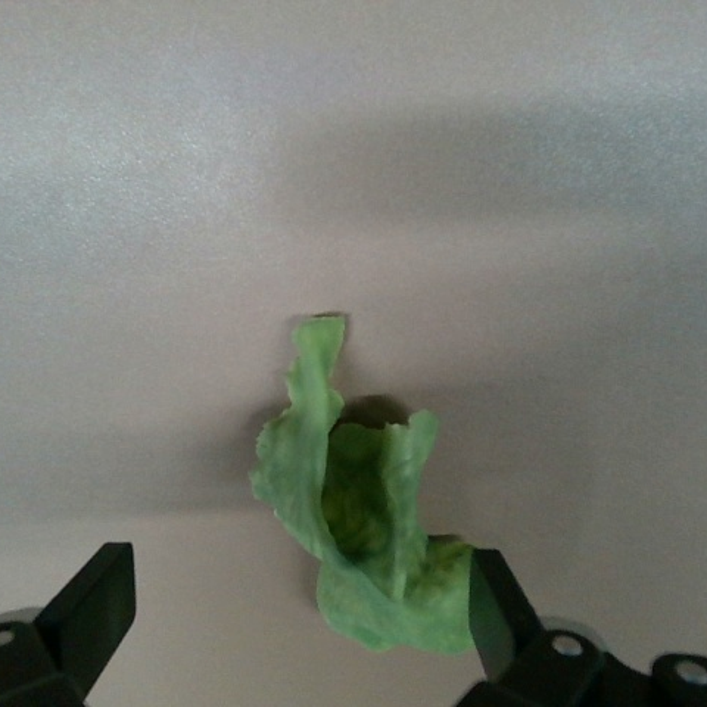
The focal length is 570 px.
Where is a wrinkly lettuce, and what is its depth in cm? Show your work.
Location: (339, 482)
Opposite edges: (309, 320), (395, 645)
Size in the image = √((395 − 309)² + (645 − 320)²) = 336 px
Physical size ≈ 11.2 cm
Distance = focal length × physical size / size in the image = 570 × 11.2 / 336 = 19.0 cm
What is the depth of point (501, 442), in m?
0.211
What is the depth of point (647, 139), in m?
0.177
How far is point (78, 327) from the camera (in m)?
0.197
